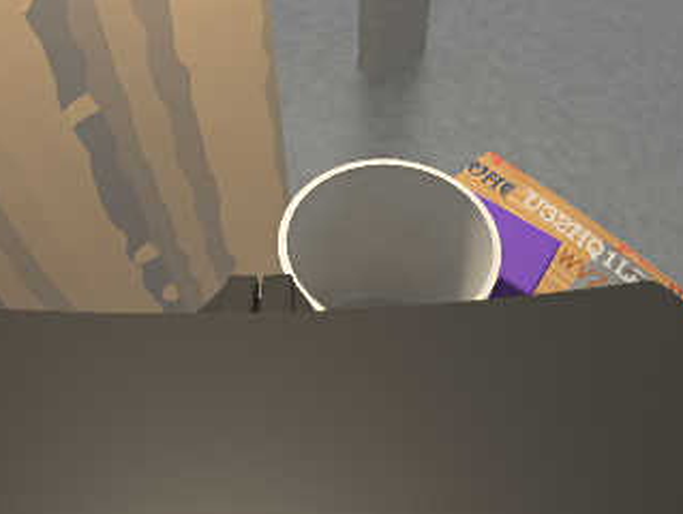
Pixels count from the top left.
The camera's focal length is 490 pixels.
[request] By what amount is the point at (384, 116) deeper than the mug at pixel (388, 238)? Use metres.
[reply] The range offset of the point at (384, 116) beyond the mug at pixel (388, 238) is 1.37m.
[request] Which object lies further away from the lens, the point at (570, 67) or the point at (553, 135)?
[reply] As for the point at (570, 67) and the point at (553, 135), the farther away is the point at (570, 67).
[request] Need the camera-distance difference: the point at (542, 106) minus the point at (474, 174). Use metres.
[reply] The additional distance from the camera to the point at (542, 106), beyond the point at (474, 174), is 1.31m.
[request] Tell me the distance from the camera to the point at (307, 24). Use metres.
[reply] The range from the camera to the point at (307, 24) is 2.03m.
[request] What's the depth to the point at (606, 223)? Use metres.
[reply] In this image, the depth of the point at (606, 223) is roughly 1.34m.
[request] What is the Euclidean distance between the point at (606, 223) and the mug at pixel (388, 238)? Use metres.
[reply] Taking depth into account, the point at (606, 223) and the mug at pixel (388, 238) are 1.34m apart.
